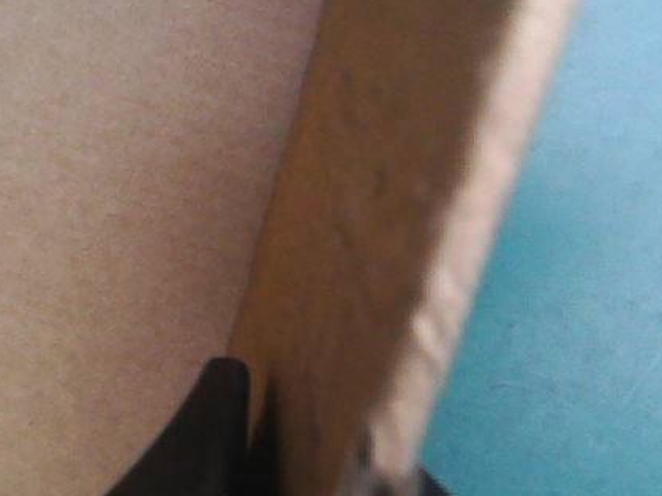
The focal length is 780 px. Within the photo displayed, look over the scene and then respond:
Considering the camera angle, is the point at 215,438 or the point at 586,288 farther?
the point at 586,288

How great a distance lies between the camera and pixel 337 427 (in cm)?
8.4

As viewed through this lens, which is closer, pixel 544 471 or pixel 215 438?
pixel 215 438

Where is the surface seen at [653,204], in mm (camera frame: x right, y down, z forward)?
(60, -8, 154)

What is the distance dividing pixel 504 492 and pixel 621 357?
38 millimetres

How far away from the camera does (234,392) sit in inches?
4.11

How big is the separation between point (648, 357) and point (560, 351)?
0.055 ft

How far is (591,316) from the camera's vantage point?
0.528 feet

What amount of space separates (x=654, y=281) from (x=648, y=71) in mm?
40

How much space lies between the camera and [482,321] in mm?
163

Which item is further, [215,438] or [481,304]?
[481,304]

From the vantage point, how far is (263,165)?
0.489 ft

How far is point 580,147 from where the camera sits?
0.151 meters

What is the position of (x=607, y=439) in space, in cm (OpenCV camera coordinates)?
(5.6, 3.9, 16.8)

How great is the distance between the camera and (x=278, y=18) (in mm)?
142

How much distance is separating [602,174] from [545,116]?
0.61 inches

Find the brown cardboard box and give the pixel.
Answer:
(395,217)

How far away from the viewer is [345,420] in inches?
3.25
